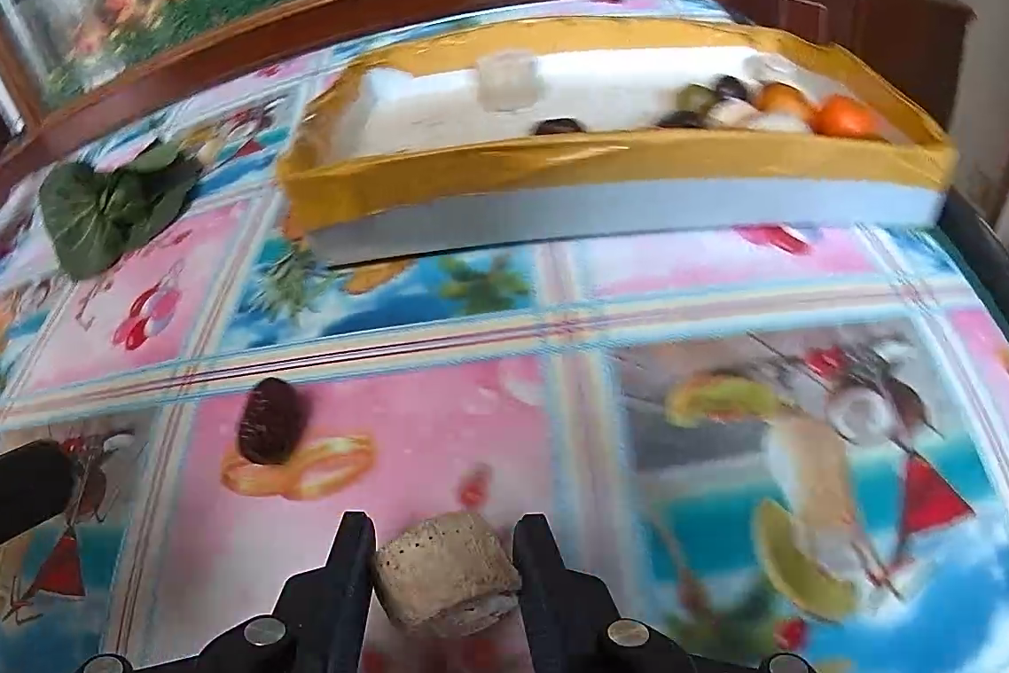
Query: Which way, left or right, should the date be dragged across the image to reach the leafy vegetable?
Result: left
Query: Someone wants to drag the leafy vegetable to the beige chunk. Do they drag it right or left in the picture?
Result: right
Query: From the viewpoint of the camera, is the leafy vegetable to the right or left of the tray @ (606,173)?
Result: left
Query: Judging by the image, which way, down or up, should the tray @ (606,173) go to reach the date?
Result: down
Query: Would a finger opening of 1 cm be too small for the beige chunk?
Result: yes
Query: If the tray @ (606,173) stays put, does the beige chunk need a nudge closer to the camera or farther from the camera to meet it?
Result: farther
